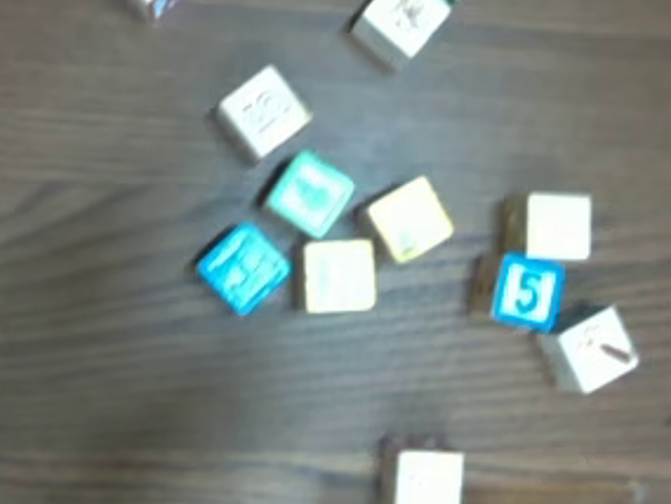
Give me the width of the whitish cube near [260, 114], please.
Side to side, the width of the whitish cube near [260, 114] is about 31 millimetres.
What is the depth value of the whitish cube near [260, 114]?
From the viewpoint of this photo, the whitish cube near [260, 114] is 333 millimetres away.
